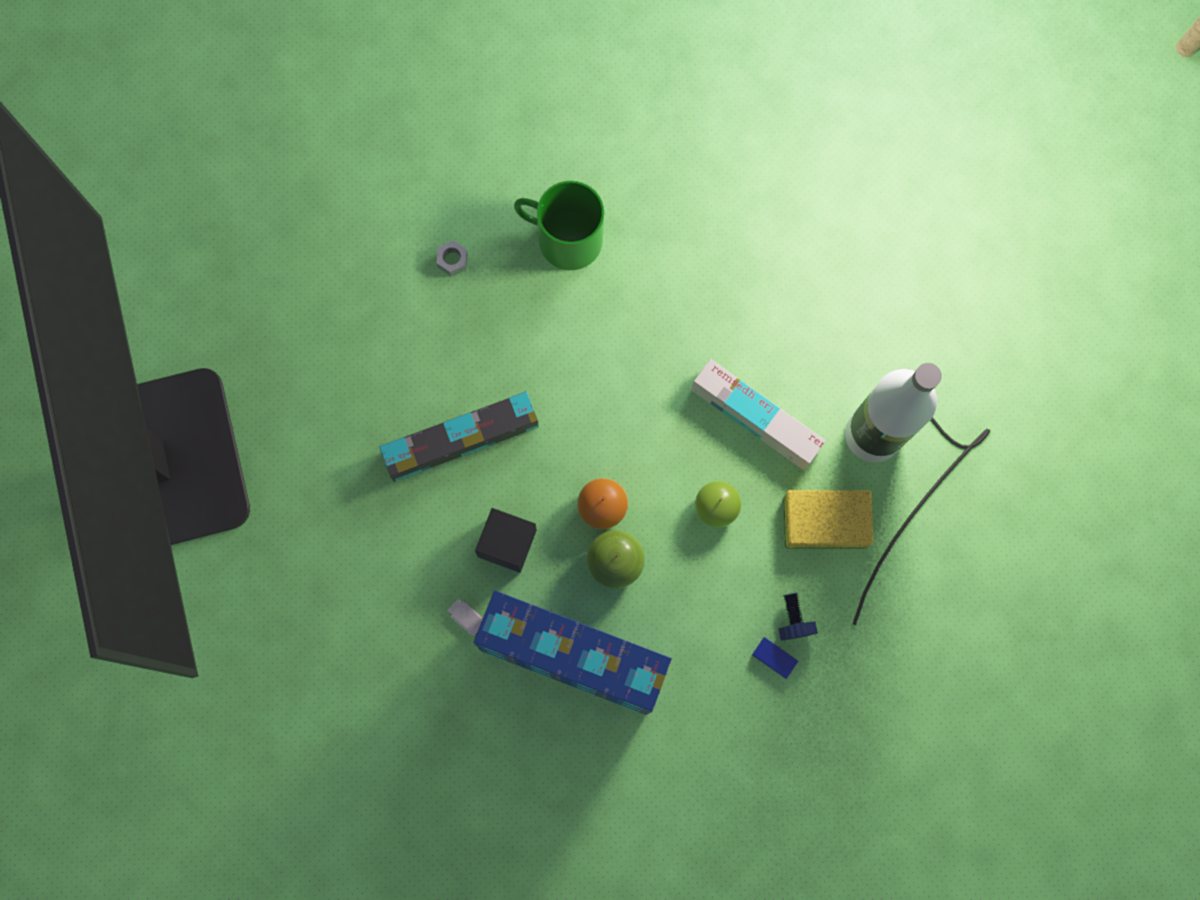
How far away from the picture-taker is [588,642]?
5.540ft

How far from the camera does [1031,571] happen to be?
6.128 ft

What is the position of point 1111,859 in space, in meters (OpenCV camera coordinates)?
(0.638, 0.511, 1.794)

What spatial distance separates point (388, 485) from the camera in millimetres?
1876

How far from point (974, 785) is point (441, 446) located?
31.45 inches

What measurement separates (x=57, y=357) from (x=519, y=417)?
0.601m

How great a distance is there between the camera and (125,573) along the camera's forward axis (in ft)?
4.928

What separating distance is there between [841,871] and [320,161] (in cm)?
115.7

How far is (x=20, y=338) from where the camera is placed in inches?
75.11

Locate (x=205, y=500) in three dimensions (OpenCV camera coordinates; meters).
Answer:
(-0.509, 0.065, 1.857)

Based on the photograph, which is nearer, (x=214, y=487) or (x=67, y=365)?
(x=67, y=365)

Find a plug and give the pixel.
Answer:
[465,616]

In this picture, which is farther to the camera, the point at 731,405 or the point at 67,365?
the point at 731,405

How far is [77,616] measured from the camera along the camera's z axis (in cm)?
183.3

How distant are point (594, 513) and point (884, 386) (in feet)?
1.292

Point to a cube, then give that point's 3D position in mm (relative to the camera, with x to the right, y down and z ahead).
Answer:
(506, 540), at (-117, 113, 1804)

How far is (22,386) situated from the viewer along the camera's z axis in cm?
189.4

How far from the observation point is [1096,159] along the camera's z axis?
1.989 m
